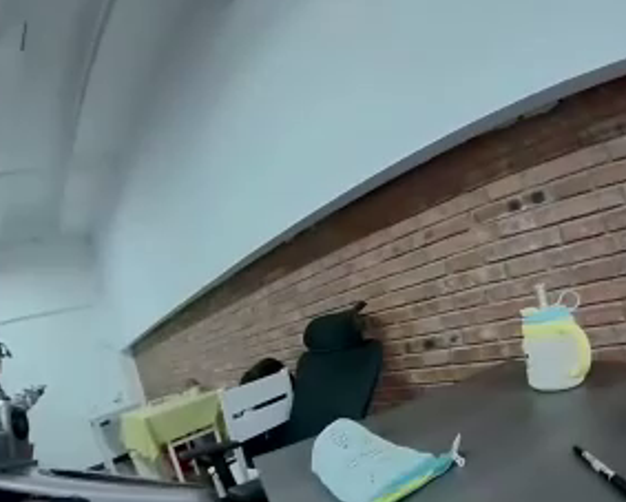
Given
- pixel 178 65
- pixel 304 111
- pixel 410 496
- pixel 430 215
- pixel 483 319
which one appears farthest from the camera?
pixel 178 65

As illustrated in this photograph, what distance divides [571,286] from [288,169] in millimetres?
1104

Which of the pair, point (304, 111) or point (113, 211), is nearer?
point (304, 111)

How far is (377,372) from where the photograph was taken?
3.256ft

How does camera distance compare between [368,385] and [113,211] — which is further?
[113,211]

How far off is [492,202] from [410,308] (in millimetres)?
455

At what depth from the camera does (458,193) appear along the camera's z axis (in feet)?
3.504

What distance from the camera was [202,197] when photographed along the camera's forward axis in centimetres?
193.5

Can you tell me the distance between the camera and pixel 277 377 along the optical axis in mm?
1434

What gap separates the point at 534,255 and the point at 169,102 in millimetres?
2280

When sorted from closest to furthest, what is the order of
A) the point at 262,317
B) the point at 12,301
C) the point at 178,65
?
the point at 262,317
the point at 178,65
the point at 12,301

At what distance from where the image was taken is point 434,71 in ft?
3.235

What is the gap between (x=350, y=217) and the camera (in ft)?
4.509

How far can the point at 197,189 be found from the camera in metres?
1.964

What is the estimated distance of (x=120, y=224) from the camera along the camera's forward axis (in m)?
3.033

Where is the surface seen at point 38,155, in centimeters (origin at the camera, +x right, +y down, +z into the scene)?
(-234.8, -98.9, 254.5)

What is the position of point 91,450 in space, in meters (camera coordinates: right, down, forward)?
(-2.514, 2.034, 2.824)

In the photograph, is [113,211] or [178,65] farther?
[113,211]

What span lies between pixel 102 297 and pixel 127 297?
908 mm

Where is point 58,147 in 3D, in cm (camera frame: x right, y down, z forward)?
(-214.4, -103.0, 257.3)

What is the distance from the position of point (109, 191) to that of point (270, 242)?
2605mm

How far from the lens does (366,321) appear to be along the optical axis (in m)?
1.317

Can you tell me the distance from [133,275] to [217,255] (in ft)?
4.988
